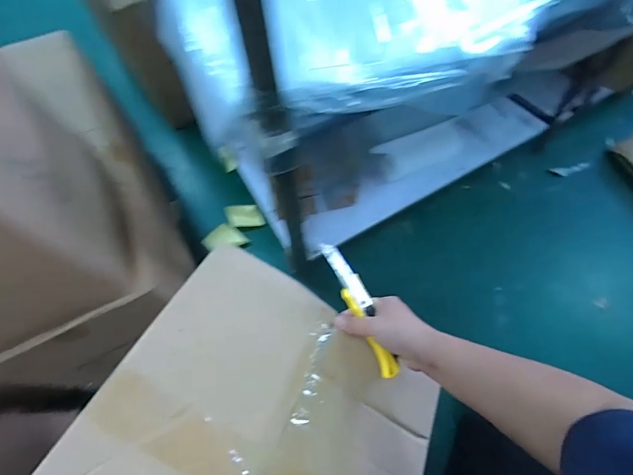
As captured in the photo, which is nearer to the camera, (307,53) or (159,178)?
(307,53)

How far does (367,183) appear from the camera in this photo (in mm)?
1208

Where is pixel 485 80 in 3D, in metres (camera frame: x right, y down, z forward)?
(0.325, -0.301, 0.731)

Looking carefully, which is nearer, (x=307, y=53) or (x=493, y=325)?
(x=307, y=53)

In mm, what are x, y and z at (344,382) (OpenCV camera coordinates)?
(34, 173, 469)

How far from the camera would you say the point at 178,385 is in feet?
1.396

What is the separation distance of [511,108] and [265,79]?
3.624 ft

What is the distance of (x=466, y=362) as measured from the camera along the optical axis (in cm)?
38.0

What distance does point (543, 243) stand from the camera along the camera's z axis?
5.218 ft

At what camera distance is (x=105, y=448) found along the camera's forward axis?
0.379 meters

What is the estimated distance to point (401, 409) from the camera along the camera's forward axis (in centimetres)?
49.1

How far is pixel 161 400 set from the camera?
414 millimetres

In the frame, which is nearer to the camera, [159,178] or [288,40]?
[288,40]

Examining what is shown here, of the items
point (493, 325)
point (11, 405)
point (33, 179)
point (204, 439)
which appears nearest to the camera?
point (204, 439)

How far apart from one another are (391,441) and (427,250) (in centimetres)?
147.3

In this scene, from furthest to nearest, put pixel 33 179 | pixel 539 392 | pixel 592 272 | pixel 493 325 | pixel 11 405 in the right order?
pixel 493 325, pixel 592 272, pixel 11 405, pixel 33 179, pixel 539 392

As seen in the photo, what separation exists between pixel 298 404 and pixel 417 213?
4.793 feet

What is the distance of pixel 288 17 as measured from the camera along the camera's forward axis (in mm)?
652

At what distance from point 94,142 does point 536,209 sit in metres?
1.580

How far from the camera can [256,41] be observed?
47.0 cm

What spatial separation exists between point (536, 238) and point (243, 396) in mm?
1555

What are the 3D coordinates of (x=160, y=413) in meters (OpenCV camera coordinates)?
(-0.158, 0.179, 0.409)

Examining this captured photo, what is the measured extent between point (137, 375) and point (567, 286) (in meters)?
1.628
